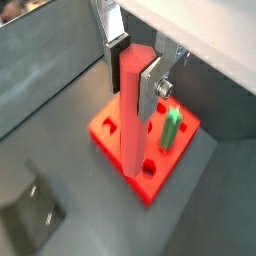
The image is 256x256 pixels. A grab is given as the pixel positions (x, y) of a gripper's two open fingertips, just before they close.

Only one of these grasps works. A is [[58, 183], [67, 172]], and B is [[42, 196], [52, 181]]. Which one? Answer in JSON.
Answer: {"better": "B", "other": "misses"}

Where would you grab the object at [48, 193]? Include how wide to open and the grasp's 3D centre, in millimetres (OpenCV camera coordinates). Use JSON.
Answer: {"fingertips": [[42, 195], [52, 183]], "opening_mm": 30, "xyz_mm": [-194, 116, 389]}

